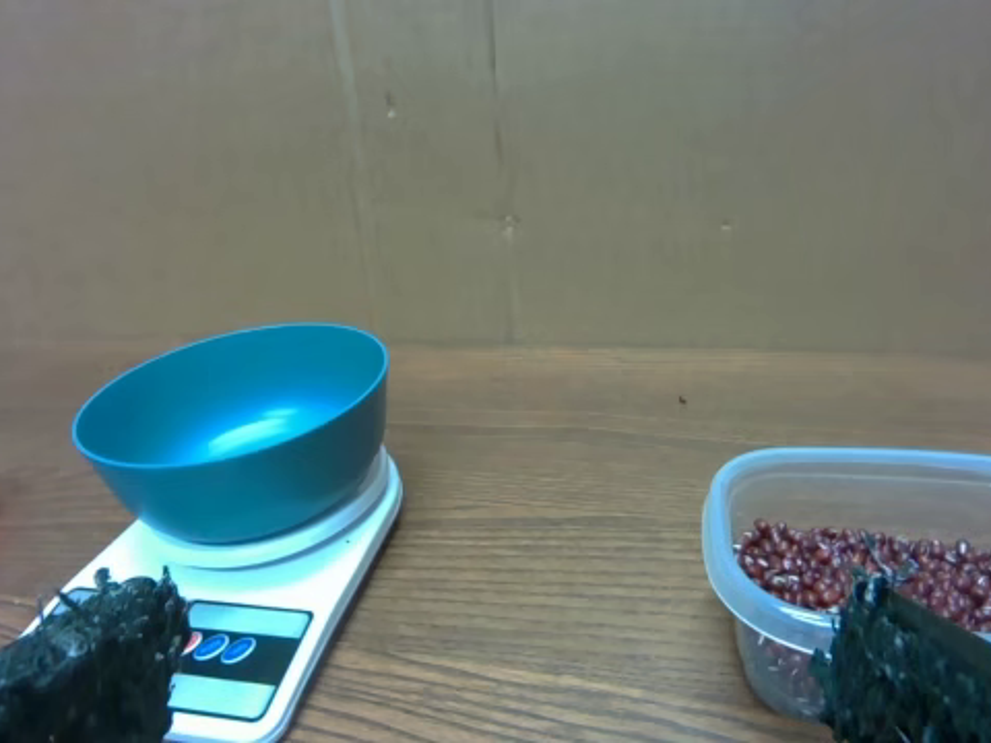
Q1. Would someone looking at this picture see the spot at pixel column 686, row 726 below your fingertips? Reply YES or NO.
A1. YES.

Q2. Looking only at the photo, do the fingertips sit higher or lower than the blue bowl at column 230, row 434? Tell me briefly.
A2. In the photo, the fingertips appear lower than the blue bowl at column 230, row 434.

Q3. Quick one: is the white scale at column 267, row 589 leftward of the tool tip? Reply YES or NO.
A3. YES

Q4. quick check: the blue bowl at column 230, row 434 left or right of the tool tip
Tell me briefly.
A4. The blue bowl at column 230, row 434? left.

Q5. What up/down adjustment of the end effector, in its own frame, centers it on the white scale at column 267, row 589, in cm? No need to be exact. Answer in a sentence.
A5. It's 17 cm down.

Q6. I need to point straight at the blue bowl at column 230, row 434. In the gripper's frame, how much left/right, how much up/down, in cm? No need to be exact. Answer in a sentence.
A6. The gripper should go 19 cm left and 15 cm down.

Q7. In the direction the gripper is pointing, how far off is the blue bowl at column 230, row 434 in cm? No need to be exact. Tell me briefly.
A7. Roughly 30 cm.

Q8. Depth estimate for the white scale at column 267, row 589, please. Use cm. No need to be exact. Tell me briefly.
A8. 34 cm.

